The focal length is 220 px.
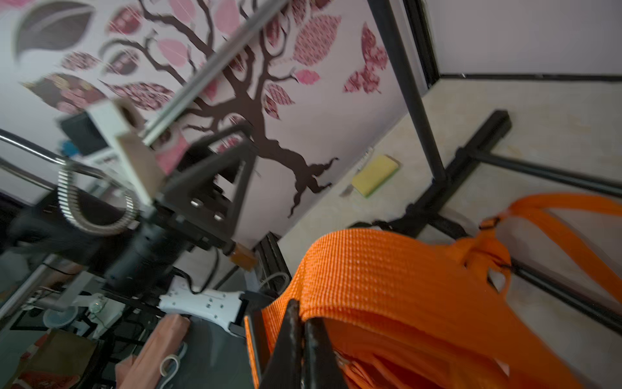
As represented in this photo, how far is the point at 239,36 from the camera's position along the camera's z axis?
1.615 feet

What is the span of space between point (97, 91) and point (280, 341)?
609 millimetres

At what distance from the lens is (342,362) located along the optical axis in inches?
4.34

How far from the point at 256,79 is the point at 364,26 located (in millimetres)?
331

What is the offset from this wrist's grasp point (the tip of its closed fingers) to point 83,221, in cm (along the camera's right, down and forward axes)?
(-19.8, -2.1, 10.0)

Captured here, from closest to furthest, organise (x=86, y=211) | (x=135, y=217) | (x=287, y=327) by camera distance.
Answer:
1. (x=287, y=327)
2. (x=86, y=211)
3. (x=135, y=217)

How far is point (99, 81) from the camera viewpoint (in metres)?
0.444

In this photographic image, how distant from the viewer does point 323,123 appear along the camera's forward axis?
0.671 m

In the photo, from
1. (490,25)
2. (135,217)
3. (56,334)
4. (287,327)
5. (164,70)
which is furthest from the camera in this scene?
(56,334)

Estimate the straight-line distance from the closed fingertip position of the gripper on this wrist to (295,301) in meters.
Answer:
0.006

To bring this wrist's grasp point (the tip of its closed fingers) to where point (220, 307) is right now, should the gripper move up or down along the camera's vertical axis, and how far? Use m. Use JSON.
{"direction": "down", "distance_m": 0.156}

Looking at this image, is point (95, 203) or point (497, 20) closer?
point (95, 203)

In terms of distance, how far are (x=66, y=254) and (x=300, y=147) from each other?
0.543m

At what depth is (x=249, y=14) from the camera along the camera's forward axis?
1.617ft

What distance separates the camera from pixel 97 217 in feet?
0.679

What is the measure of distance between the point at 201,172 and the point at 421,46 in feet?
2.450

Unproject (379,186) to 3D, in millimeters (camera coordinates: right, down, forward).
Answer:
(196, -2, 560)

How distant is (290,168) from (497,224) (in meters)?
0.503

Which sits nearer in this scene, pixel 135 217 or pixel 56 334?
pixel 135 217

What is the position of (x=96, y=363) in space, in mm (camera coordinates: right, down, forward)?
(-1170, 937, 1235)

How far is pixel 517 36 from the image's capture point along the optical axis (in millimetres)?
493

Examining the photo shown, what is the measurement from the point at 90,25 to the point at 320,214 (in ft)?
2.027

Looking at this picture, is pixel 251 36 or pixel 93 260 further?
pixel 251 36

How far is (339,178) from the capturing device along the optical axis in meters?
0.765

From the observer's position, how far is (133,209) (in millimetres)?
223

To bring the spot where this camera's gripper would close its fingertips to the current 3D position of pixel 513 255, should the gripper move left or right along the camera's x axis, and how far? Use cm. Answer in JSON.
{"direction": "right", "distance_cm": 31.8}

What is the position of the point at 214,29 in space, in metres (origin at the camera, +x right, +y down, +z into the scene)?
(-0.196, -0.325, 0.481)
